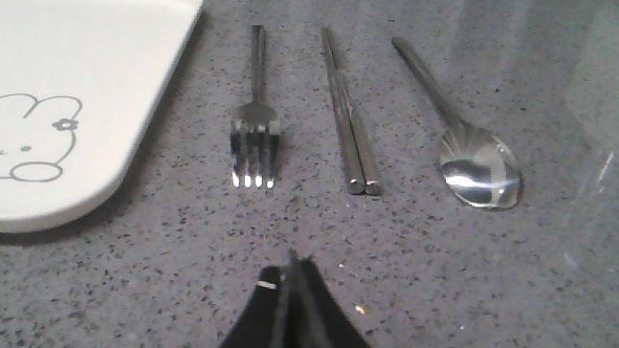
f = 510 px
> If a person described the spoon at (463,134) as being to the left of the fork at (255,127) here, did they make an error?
yes
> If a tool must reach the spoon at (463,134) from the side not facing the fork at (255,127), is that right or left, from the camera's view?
right
